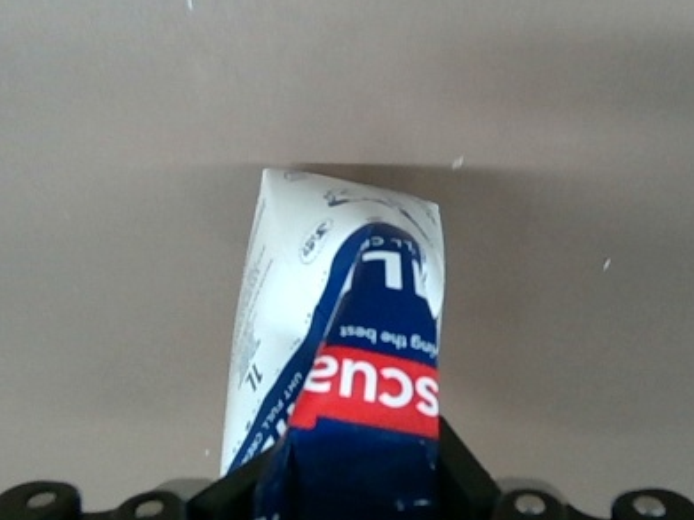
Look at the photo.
(1) I want to know how far the point at 47,315 is from the camera.
A. 159.0 centimetres B. 74.6 centimetres C. 16.4 centimetres D. 35.0 centimetres
Solution: D
(2) distance the point at 378,515 and the point at 323,86
A. 10.6 centimetres B. 20.7 centimetres
Solution: B
(3) Which is further off, the point at 380,428 or the point at 636,483?
A. the point at 636,483 B. the point at 380,428
Solution: A
